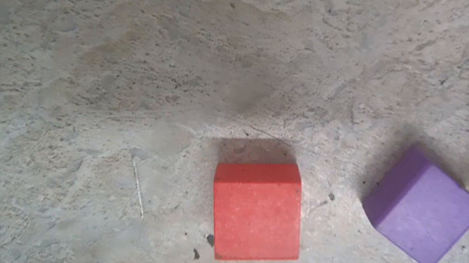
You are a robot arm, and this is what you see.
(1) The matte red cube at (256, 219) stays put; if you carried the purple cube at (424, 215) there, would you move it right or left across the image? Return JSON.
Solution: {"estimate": "left"}
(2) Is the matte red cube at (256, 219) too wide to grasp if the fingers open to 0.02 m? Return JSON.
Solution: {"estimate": true}
